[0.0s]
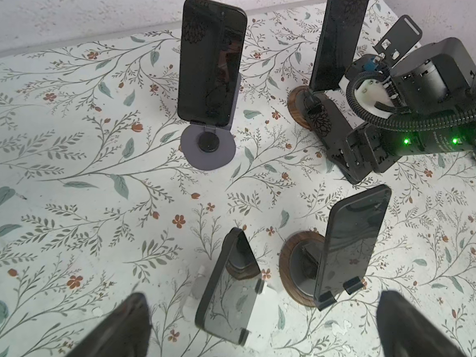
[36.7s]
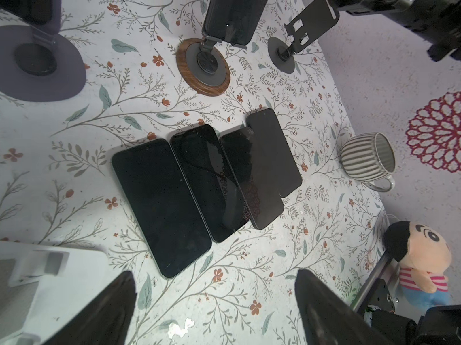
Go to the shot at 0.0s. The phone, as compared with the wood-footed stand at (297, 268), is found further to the left in the image.
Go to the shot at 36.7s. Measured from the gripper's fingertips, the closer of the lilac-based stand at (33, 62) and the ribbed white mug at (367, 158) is the lilac-based stand.
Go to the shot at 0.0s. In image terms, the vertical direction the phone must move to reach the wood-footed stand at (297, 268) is down.
